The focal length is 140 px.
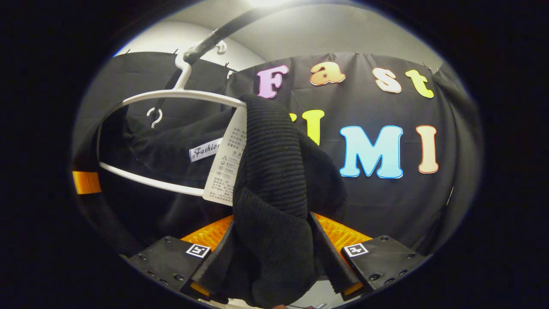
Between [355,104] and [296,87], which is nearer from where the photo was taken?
[355,104]

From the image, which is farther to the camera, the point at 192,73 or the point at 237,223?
the point at 192,73

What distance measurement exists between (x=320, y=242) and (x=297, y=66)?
3.619ft

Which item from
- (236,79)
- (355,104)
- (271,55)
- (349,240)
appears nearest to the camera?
(349,240)

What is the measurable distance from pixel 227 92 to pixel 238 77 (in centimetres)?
19.8

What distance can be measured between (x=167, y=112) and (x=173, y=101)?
0.126 m

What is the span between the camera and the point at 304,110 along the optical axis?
750mm

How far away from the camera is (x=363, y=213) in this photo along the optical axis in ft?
1.779

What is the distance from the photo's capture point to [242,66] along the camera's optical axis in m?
2.096

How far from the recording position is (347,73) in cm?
61.3

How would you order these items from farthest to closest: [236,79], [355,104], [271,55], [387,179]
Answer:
[271,55] > [236,79] > [355,104] > [387,179]

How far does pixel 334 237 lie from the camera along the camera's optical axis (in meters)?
0.083

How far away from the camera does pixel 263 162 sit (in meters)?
0.094

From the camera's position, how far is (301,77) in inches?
30.21

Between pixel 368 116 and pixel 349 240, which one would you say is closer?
pixel 349 240

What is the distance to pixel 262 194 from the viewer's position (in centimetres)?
9.3

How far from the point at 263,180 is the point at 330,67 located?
97.6 cm

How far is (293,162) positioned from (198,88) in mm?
1239

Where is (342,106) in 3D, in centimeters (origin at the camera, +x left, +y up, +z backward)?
(-36.2, 32.0, -64.1)

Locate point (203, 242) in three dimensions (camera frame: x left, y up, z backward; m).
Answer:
(0.054, -0.071, -0.073)

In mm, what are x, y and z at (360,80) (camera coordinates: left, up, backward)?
(-500, 521, -575)

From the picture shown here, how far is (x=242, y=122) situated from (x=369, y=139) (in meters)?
0.673

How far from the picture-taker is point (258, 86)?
2.995ft
